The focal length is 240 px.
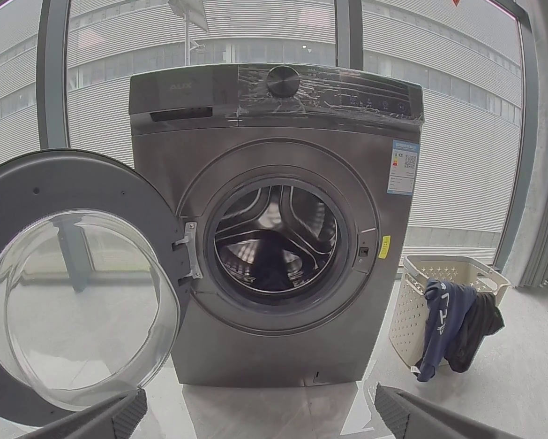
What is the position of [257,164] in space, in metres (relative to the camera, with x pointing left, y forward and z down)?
(0.031, 0.478, -0.107)

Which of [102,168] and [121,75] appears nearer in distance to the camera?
[102,168]

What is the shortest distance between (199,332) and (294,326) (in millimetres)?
247

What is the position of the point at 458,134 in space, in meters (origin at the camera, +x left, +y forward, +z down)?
(-1.133, 1.306, -0.565)

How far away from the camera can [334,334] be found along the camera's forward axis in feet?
1.930

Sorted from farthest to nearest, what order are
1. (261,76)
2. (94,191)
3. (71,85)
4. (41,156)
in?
(71,85) > (261,76) > (94,191) > (41,156)

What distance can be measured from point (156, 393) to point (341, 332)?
59.8cm

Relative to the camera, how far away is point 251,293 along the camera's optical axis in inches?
23.50

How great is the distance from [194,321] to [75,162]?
1.461ft

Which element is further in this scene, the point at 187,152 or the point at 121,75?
the point at 121,75

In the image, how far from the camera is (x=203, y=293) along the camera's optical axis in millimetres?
541

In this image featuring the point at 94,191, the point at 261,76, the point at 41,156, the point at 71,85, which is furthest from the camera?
the point at 71,85

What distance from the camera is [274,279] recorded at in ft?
2.118

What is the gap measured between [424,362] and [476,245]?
143.2 centimetres

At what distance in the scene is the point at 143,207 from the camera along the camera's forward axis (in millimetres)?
372

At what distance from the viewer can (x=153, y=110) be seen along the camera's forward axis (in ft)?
1.367

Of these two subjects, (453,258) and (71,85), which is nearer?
(453,258)

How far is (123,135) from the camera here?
3.691 feet

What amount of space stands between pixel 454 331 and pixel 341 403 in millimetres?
413

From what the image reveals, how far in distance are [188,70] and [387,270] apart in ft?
1.967

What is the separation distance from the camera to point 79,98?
1041 mm

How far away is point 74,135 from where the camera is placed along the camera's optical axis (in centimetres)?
108.3

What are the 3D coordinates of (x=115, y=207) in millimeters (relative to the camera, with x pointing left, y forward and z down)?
(238, 329, -27)
